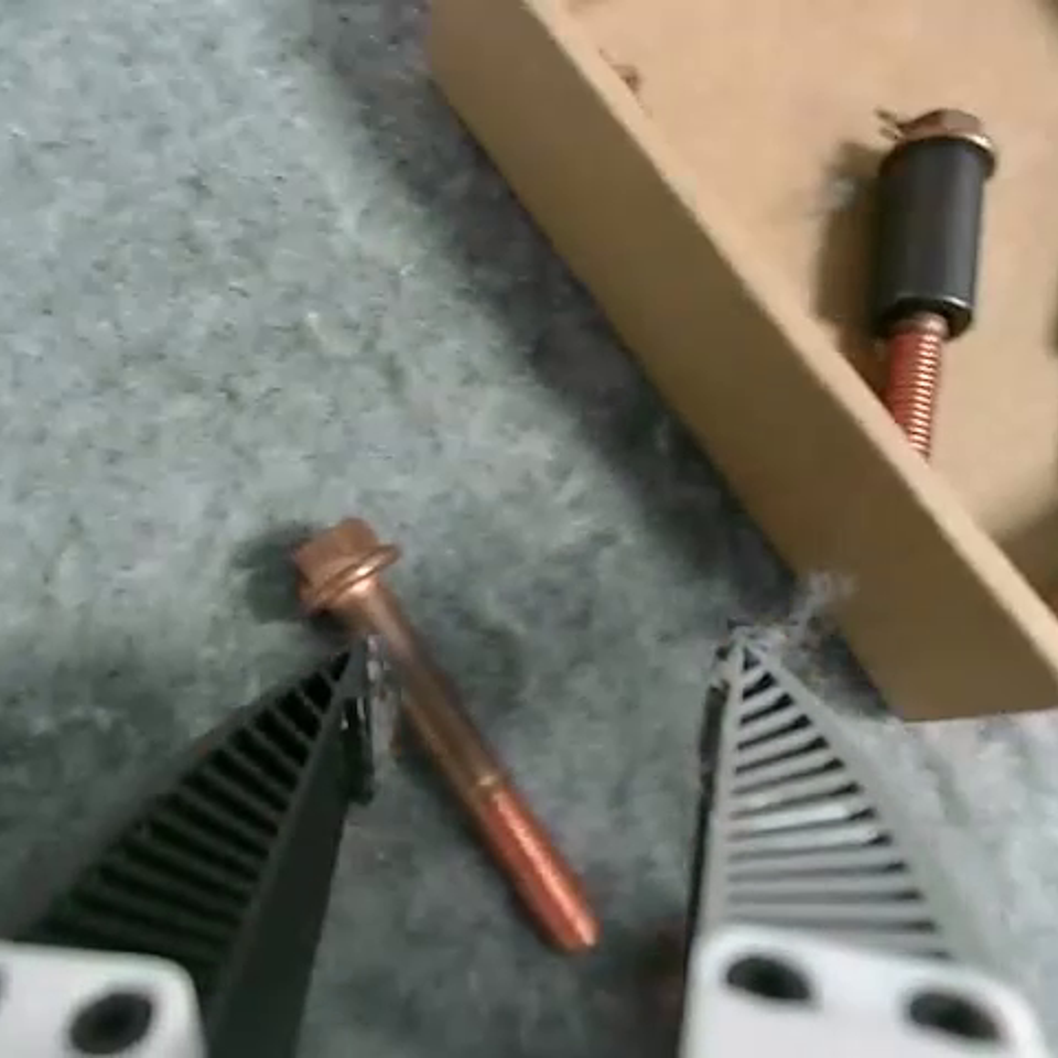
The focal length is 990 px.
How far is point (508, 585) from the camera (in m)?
0.165
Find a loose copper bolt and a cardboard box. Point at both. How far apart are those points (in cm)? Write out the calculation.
Loose copper bolt: at (437, 717), depth ≈ 15.2 cm
Cardboard box: at (732, 373), depth ≈ 15.7 cm
Gap across the image ≈ 7.1 cm
Depth gap = 15.7 - 15.2 = 0.5 cm
Distance = √(gap across the image² + depth gap²) = √(7.1² + 0.5²) = 7.1 cm
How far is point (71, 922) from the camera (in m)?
0.085
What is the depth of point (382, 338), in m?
0.174
